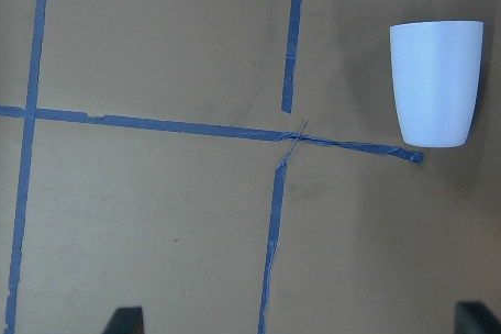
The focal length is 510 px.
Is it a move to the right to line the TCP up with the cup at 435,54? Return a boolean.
True

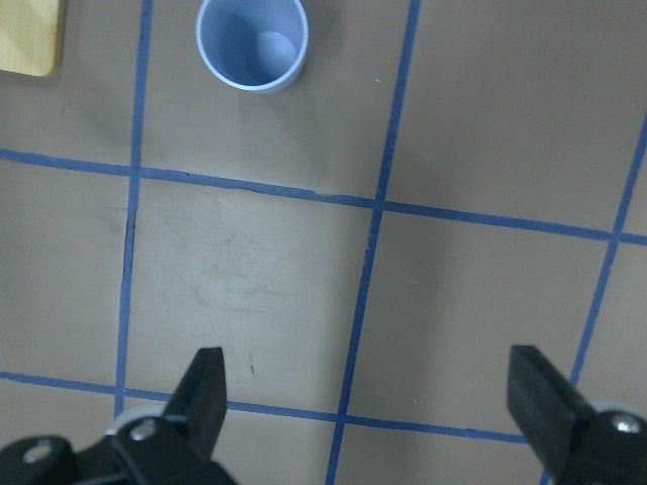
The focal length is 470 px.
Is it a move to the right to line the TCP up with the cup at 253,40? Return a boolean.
False

